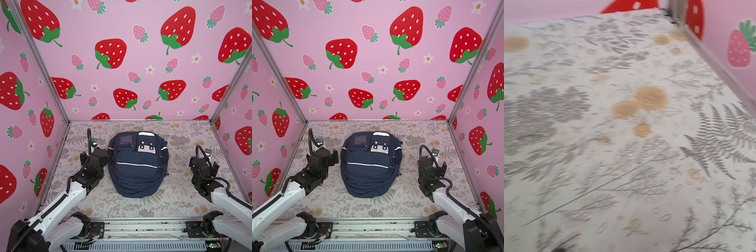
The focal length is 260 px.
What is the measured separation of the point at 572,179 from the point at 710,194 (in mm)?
139

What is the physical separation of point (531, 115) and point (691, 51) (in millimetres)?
254

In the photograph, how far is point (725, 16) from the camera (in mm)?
426

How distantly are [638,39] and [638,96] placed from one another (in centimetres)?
13.6

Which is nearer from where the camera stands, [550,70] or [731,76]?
[550,70]

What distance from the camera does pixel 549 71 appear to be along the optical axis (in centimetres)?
39.2

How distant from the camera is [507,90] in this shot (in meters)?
0.37

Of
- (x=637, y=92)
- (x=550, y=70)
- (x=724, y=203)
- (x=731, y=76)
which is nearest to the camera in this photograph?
(x=724, y=203)

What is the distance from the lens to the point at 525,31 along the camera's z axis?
0.46 metres

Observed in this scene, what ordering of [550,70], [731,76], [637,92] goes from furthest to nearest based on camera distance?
[731,76], [550,70], [637,92]

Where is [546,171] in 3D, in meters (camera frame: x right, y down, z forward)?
(-0.078, 0.041, 0.291)

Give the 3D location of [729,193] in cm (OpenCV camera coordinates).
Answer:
(10.4, 6.7, 26.3)

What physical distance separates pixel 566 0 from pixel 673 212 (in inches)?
15.96

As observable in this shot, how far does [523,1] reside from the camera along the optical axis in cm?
48.1

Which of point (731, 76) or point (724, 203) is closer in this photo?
point (724, 203)

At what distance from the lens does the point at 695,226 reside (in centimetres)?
24.4

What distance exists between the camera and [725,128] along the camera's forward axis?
32.0 cm

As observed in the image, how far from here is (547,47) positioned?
43.1 centimetres

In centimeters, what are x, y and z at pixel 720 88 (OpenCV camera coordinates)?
(13.4, -5.2, 36.9)

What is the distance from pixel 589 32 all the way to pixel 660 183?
289mm

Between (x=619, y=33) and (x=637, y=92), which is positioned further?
(x=619, y=33)

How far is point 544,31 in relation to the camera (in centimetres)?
45.9

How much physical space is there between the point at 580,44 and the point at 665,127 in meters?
0.20
